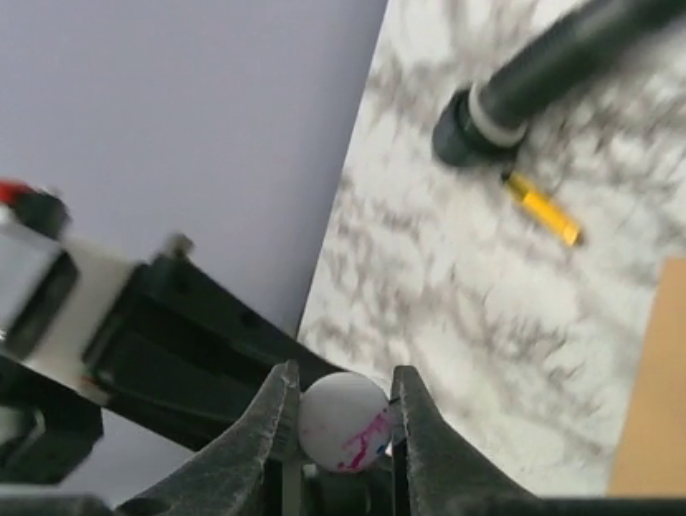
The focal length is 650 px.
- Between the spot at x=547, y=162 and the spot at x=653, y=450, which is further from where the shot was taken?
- The spot at x=547, y=162
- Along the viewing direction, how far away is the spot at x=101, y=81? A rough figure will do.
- About 69cm
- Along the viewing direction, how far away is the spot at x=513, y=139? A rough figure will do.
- About 51cm
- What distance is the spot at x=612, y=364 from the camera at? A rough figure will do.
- About 44cm
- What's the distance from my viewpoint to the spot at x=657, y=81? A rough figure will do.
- About 43cm
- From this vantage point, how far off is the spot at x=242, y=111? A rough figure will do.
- About 76cm
